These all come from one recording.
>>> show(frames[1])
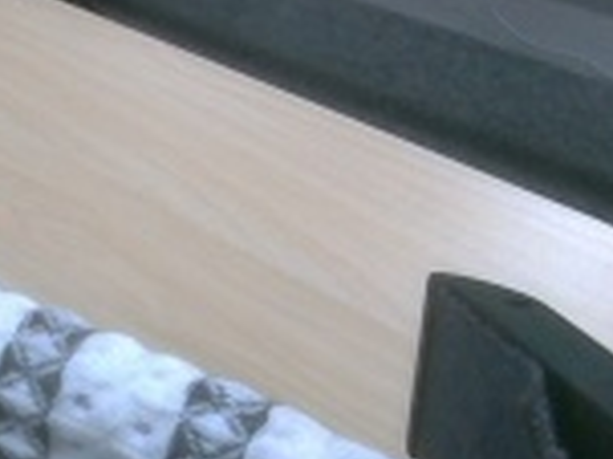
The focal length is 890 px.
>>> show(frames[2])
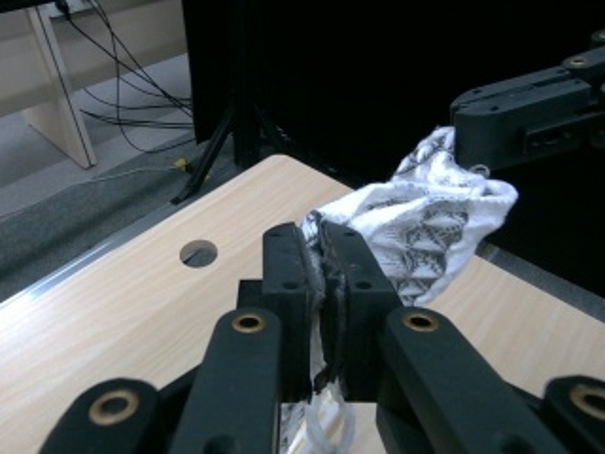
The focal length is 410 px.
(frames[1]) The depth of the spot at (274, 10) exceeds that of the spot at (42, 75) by 115.1 centimetres.
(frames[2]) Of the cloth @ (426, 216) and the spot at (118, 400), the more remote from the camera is the cloth @ (426, 216).
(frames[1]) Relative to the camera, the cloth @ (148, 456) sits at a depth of 14.3 centimetres.
